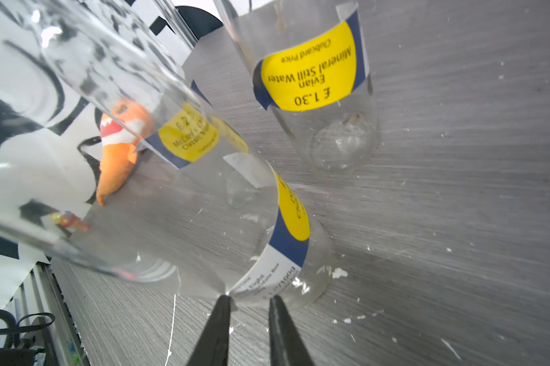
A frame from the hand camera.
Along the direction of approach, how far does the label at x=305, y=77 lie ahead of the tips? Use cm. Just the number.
6.6
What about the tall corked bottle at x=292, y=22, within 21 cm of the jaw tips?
yes
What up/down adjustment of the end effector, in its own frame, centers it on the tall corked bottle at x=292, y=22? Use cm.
10.2 up
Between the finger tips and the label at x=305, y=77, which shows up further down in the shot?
the finger tips
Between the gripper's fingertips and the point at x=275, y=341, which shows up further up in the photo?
the gripper's fingertips
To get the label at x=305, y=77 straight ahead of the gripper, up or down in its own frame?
up
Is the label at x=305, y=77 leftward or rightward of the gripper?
right
